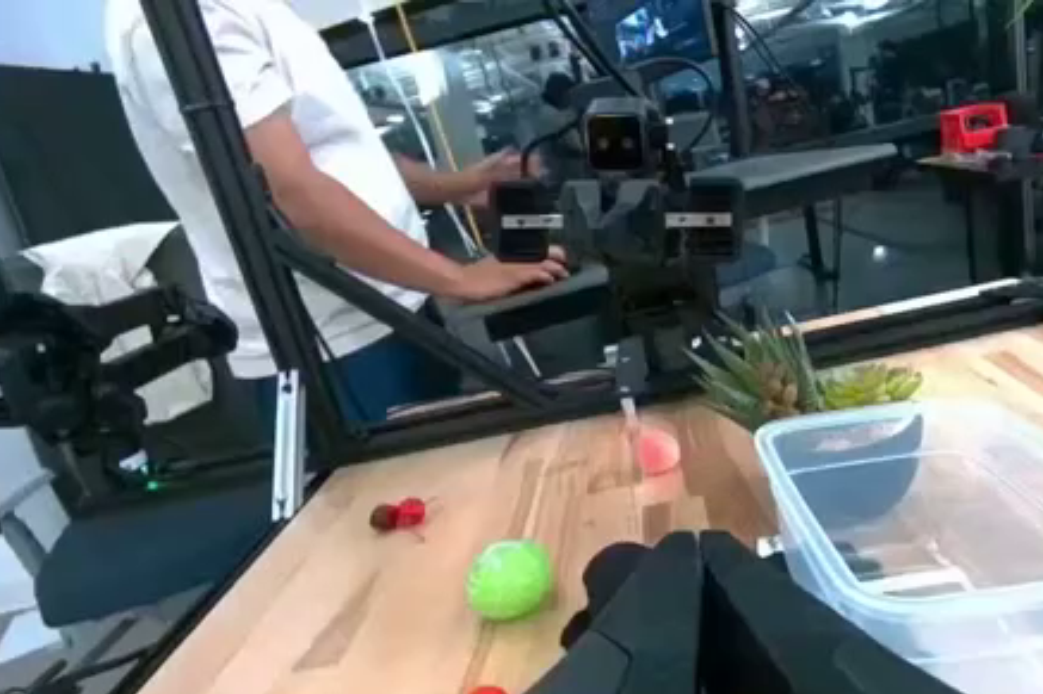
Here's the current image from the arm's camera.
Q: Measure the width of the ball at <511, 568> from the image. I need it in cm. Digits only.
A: 4.8
